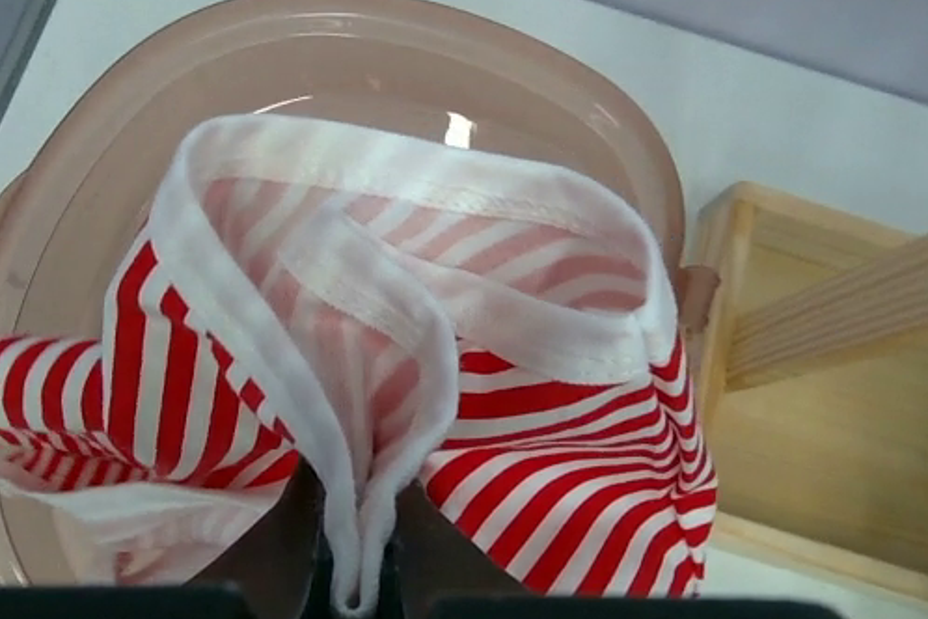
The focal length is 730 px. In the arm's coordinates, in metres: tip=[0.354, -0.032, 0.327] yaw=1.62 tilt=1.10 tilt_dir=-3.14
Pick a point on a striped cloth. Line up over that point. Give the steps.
Striped cloth: at (369, 304)
Where the gripper would land: (366, 461)
Gap right in the picture: about -0.003 m
Gap up in the picture: about 0.023 m
Picture right, in the arm's axes = (cos(yaw), sin(yaw)) = (cos(1.62), sin(1.62)) = (-0.049, 0.999)
Picture up, in the arm's axes = (-sin(yaw), cos(yaw)) = (-0.999, -0.049)
Move = gap right * picture right + gap up * picture up = -0.003 * (-0.049, 0.999) + 0.023 * (-0.999, -0.049) = (-0.023, -0.004) m
Goal = tip + move = (0.354, -0.032) + (-0.023, -0.004) = (0.331, -0.036) m
Length of the move = sqrt((-0.023)^2 + (-0.004)^2) = 0.023 m
Already lined up (within 0.02 m)? 0.023 >= 0.02, so no
